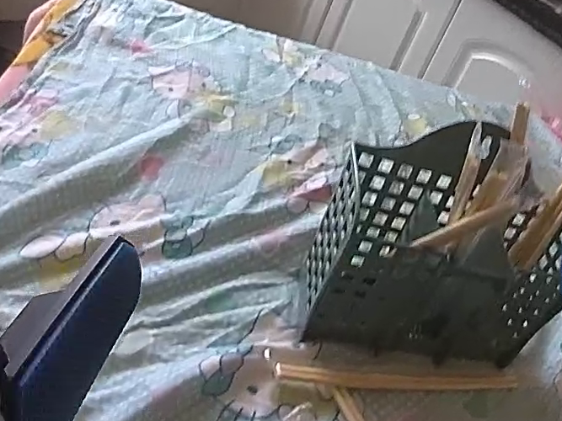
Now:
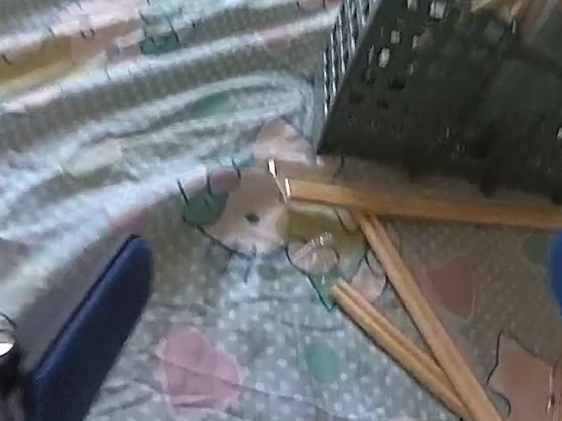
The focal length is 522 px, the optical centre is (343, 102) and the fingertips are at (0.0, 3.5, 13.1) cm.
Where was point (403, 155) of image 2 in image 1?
[369, 338]
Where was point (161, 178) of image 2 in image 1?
[185, 361]
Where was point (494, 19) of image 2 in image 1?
[432, 252]
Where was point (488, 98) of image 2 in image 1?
[433, 300]
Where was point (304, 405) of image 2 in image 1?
out of view
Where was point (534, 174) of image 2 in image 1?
[478, 347]
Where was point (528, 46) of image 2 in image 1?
[461, 267]
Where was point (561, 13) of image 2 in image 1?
[488, 239]
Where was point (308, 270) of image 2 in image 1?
out of view
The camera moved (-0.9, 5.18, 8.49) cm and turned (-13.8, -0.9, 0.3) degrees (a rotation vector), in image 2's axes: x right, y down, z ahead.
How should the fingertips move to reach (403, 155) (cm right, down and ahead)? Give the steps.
In image 1: (369, 338)
Lens distortion: too large to triangulate
Depth ≈ 27.9 cm
Right of the camera = (x - centre x) × depth / focal length = (403 - 343) × 27.9 / 522 = 3.2 cm
Down from the camera = (y - centre y) × depth / focal length = (155 - 102) × 27.9 / 522 = 2.8 cm
From the fingertips = (right, down, depth) - fingertips = (3.2, 2.8, 27.9) - (0.0, 3.5, 13.1) = (3.2, -0.7, 14.8) cm
Would the fingertips close on that exact spot? no
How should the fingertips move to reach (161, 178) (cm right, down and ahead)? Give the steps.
In image 1: (185, 361)
Lens distortion: too large to triangulate
Depth ≈ 21.6 cm
Right of the camera ≈ -7.9 cm
Down from the camera ≈ 3.3 cm
From the fingertips = (right, down, depth) - fingertips = (-7.9, 3.3, 21.6) - (0.0, 3.5, 13.1) = (-7.9, -0.2, 8.5) cm
Would the fingertips close on that exact spot? no
